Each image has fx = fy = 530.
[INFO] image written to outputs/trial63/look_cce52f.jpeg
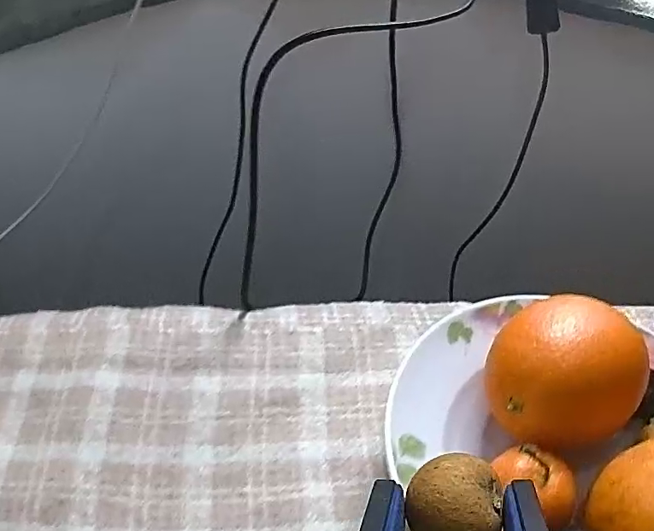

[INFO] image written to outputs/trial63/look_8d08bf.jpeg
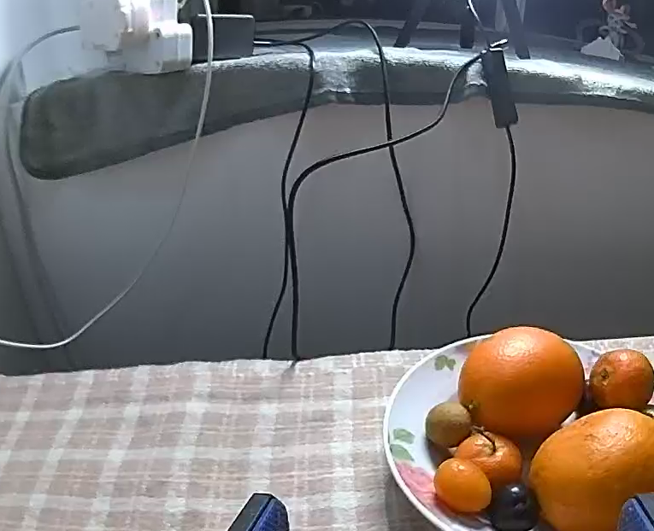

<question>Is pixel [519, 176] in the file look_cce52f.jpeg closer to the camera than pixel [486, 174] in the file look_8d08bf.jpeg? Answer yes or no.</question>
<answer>yes</answer>
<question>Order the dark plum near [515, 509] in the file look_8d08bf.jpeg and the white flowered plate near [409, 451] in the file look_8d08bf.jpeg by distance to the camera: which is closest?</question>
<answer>dark plum</answer>
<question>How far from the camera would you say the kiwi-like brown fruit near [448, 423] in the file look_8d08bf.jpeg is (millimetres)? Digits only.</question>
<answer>260</answer>
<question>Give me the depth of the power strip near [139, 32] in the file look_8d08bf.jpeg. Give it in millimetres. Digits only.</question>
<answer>390</answer>
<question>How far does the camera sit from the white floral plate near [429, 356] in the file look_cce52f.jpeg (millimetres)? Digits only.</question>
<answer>214</answer>
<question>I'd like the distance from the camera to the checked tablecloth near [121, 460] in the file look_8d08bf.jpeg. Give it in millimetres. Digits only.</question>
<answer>296</answer>
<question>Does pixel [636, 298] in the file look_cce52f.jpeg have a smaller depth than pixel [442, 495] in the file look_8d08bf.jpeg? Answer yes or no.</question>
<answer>no</answer>
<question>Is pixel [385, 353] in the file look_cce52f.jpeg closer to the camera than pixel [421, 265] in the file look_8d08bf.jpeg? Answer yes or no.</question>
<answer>yes</answer>
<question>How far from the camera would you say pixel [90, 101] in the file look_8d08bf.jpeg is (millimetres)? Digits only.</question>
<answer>436</answer>
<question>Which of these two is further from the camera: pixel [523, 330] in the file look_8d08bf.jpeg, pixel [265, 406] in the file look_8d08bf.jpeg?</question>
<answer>pixel [265, 406] in the file look_8d08bf.jpeg</answer>
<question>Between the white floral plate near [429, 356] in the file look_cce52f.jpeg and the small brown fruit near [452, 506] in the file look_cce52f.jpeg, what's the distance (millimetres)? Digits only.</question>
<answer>113</answer>
